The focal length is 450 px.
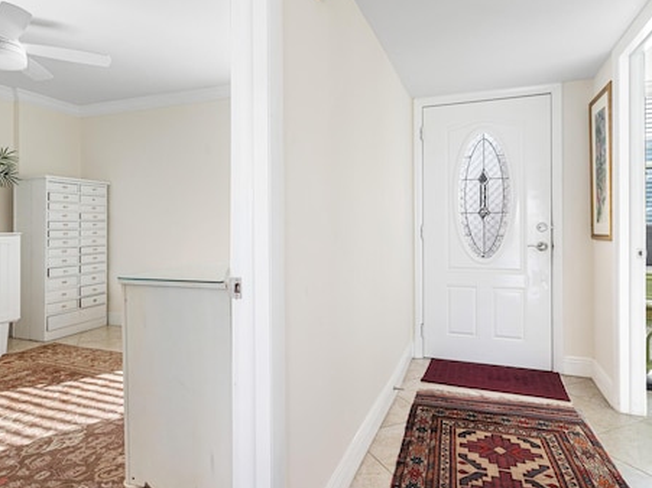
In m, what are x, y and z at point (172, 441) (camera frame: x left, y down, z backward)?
(0.50, 0.64, -1.50)

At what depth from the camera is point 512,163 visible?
3.53 metres

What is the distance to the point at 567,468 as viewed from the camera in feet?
6.99

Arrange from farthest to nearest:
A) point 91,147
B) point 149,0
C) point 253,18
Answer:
point 91,147 → point 149,0 → point 253,18

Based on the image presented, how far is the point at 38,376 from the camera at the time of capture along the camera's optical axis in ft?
10.8

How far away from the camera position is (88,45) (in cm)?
316

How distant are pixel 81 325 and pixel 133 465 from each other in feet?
11.7

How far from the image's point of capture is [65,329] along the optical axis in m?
4.41

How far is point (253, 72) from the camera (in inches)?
47.9

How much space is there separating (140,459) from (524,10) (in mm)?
2553

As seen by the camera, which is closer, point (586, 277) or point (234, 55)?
point (234, 55)

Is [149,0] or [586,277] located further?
[586,277]

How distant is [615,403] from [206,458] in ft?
8.15

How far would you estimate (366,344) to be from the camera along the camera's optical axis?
7.64 ft

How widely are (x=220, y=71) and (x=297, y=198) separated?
2.87m

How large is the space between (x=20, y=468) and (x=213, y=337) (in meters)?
1.41

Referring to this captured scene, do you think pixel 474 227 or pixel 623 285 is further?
pixel 474 227

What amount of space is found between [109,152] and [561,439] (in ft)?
15.4

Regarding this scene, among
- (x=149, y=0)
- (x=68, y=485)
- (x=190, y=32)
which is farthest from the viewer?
(x=190, y=32)

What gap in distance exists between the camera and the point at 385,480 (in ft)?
6.71

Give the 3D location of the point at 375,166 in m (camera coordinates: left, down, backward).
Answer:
(-0.27, -0.43, -2.49)

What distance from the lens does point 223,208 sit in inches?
170

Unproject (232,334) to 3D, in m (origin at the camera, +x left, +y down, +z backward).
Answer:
(0.28, 0.26, -1.33)
